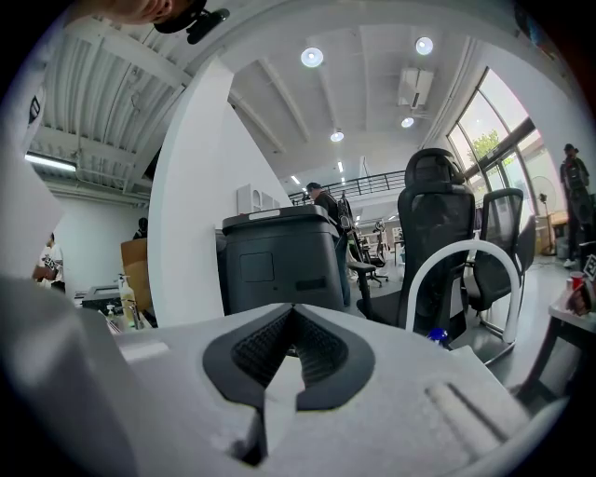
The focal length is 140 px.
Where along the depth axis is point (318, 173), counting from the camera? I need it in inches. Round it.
Around 222 in.

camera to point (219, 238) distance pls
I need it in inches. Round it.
Around 28 in.

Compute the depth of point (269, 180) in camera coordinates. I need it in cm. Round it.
Around 302 cm.

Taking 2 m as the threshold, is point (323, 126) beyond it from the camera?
Yes.

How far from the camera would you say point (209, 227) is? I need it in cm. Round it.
Around 56 cm.

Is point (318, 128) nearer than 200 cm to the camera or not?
No.

